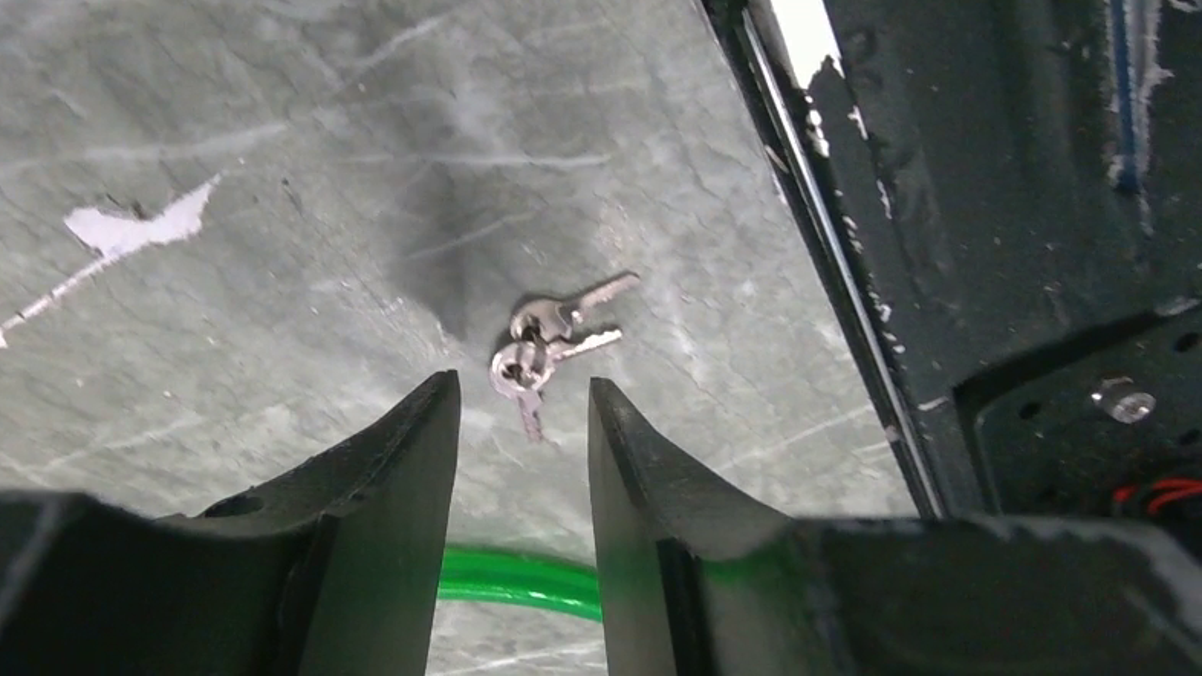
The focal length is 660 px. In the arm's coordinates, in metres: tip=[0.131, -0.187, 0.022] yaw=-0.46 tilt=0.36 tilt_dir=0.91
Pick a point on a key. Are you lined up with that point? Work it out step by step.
Key: pixel (546, 317)
Spot straight below the gripper: (522, 348)
Offset right in the image ≈ 0.006 m
Offset up in the image ≈ 0.010 m
Image right, in the arm's axes = (cos(yaw), sin(yaw)) = (cos(-0.46), sin(-0.46)) = (0.896, -0.444)
Image up, in the arm's axes = (-sin(yaw), cos(yaw)) = (0.444, 0.896)
Move = offset right × image right + offset up × image up = 0.006 × (0.896, -0.444) + 0.010 × (0.444, 0.896) = (0.010, 0.006) m
Target = tip + move = (0.131, -0.187) + (0.010, 0.006) = (0.141, -0.181) m
Length of the move = √(0.010² + 0.006²) = 0.012 m
Lined up (within 0.02 m)? 0.012 < 0.02, so yes
